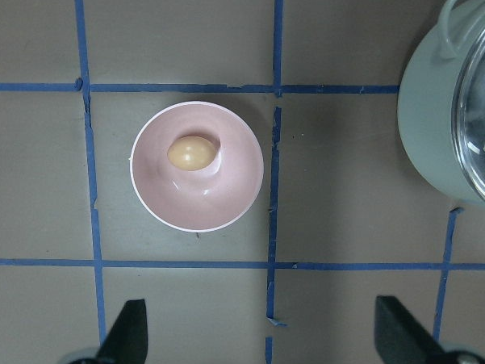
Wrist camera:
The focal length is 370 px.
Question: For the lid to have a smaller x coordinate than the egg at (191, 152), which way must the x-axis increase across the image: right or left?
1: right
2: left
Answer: 2

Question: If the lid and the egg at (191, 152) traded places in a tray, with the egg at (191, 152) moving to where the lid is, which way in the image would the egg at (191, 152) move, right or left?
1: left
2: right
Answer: 2

